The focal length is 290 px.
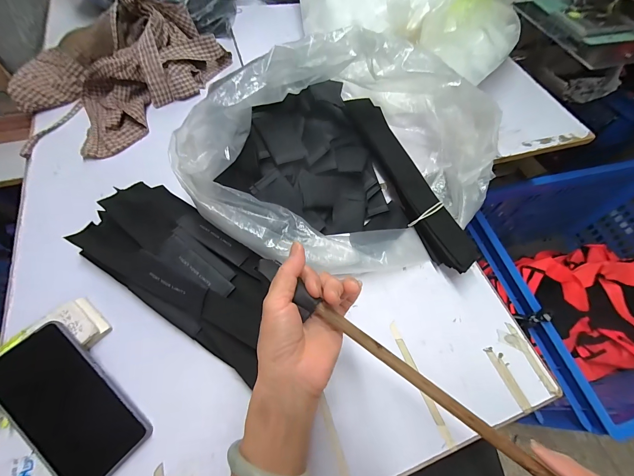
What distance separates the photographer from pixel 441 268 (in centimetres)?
42.5

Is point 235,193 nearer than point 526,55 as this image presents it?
Yes

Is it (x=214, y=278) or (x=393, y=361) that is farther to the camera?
(x=214, y=278)

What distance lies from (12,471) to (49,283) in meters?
0.206

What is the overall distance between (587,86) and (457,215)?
2.154ft

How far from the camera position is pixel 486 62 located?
0.530 metres

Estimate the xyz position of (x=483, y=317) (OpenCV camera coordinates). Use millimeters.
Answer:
(224, 108, 393)

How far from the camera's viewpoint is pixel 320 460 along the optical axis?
311mm

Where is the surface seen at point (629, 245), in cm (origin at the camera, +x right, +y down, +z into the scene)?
(121.6, 2.9, 112.6)

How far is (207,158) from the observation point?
1.205 ft

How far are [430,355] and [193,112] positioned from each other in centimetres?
40.9

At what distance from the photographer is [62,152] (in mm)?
484

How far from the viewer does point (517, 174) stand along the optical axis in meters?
1.487

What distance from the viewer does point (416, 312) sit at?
0.391 meters

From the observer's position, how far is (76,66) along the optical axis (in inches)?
21.30

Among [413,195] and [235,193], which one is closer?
[235,193]

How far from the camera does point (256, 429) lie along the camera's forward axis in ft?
0.742

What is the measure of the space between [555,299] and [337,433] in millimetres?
1042

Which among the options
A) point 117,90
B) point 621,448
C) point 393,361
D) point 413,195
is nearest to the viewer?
point 393,361

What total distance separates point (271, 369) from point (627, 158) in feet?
5.432

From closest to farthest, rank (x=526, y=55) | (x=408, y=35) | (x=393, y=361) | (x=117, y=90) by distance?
(x=393, y=361) < (x=408, y=35) < (x=117, y=90) < (x=526, y=55)

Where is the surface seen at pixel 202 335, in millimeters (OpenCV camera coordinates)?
(-134, 115, 346)

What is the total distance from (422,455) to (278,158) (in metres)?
0.391
